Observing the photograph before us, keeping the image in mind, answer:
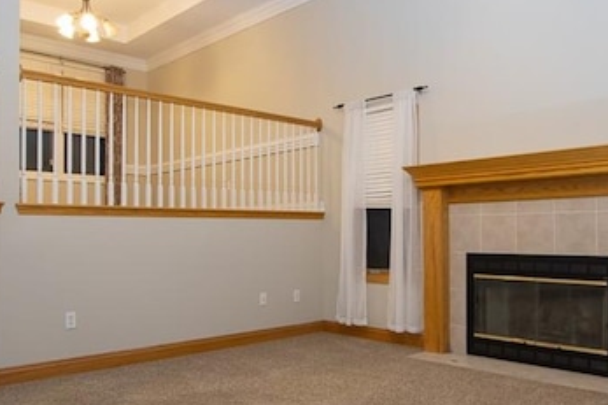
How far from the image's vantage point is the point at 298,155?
5669 millimetres

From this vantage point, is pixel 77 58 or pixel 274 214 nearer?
pixel 274 214

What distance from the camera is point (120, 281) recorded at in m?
4.25

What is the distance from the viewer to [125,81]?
8943 millimetres

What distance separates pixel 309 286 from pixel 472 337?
1.83 m

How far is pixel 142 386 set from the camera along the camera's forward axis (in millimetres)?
3535

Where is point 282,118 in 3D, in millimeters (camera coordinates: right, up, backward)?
(-178, 809, -5524)

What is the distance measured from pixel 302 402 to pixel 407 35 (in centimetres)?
334

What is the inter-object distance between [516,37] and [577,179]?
1.22 m

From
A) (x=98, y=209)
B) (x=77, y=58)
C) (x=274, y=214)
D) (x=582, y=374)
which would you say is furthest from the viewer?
(x=77, y=58)

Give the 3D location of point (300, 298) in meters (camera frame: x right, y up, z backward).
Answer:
(-0.02, -0.96, -5.36)

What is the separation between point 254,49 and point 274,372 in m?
4.25

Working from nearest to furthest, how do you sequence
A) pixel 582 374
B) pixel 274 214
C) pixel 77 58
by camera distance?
pixel 582 374 < pixel 274 214 < pixel 77 58

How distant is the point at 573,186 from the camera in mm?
3616

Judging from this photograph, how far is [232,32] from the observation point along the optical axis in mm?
7197

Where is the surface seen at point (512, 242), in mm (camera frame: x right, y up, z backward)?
(1586, -306, -3952)

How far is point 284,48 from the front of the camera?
20.8 feet

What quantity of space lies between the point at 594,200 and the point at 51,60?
24.6 ft

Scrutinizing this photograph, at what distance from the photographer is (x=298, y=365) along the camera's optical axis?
3982 millimetres

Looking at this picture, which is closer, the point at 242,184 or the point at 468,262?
the point at 468,262

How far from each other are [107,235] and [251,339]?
153cm

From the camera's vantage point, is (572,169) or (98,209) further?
(98,209)

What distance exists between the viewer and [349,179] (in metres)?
5.17
